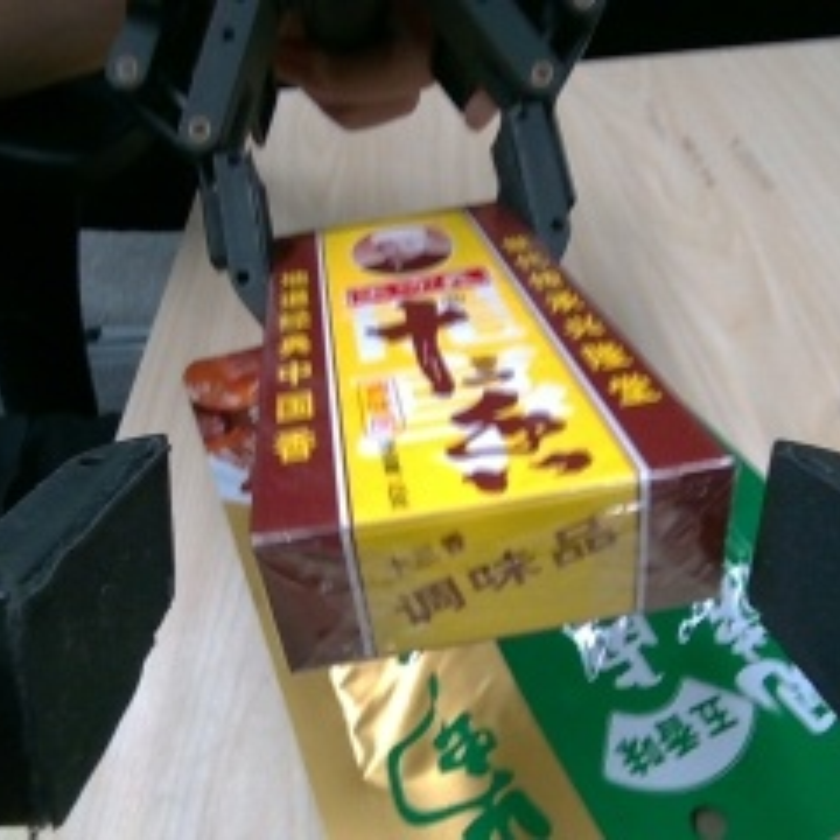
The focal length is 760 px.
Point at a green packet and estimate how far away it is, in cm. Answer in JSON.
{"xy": [638, 726], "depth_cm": 18.8}
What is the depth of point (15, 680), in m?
0.06
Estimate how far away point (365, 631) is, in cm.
10.7
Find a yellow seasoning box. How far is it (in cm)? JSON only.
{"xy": [495, 481], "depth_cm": 10.3}
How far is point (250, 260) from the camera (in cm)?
17.0
